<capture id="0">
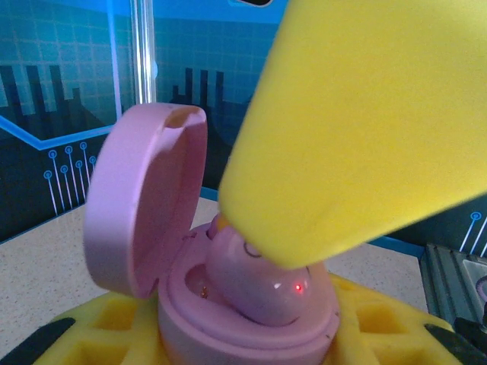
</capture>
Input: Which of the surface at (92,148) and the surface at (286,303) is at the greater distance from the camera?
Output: surface at (92,148)
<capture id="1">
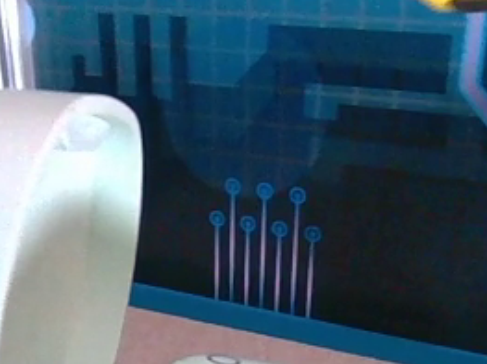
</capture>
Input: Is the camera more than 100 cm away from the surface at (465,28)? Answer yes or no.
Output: no
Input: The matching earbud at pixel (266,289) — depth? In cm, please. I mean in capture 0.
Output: 4.9
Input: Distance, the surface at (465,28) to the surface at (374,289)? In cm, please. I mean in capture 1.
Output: 26.4
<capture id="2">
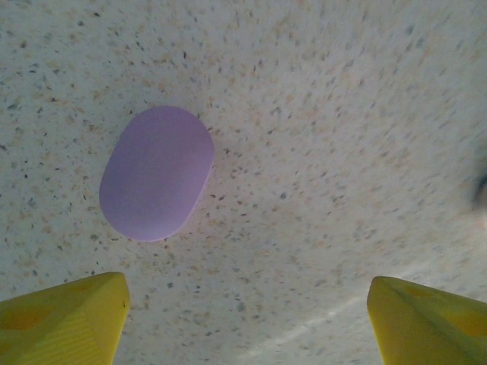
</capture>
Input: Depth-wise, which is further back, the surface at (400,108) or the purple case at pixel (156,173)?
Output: surface at (400,108)
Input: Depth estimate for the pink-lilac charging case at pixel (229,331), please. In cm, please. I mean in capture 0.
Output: 4.8
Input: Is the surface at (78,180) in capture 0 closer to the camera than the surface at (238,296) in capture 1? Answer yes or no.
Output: yes
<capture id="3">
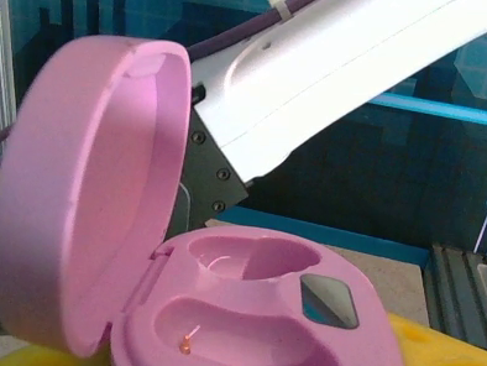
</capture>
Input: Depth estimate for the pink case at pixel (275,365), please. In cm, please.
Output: 7.3
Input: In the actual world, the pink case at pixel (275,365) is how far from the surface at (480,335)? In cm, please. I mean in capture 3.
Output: 56.7
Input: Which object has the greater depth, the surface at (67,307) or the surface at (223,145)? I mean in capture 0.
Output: surface at (223,145)
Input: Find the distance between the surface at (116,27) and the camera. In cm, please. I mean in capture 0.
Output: 66.8
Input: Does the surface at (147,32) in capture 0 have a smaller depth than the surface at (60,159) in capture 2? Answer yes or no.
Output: no
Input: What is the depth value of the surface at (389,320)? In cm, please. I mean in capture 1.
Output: 73.3
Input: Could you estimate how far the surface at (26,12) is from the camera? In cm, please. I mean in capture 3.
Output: 73.4
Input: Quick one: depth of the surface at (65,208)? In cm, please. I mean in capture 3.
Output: 5.5
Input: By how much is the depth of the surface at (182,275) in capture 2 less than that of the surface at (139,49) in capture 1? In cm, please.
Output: 62.4
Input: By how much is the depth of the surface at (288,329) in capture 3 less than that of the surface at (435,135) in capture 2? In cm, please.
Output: 8.6
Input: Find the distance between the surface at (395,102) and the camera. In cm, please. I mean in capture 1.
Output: 67.8
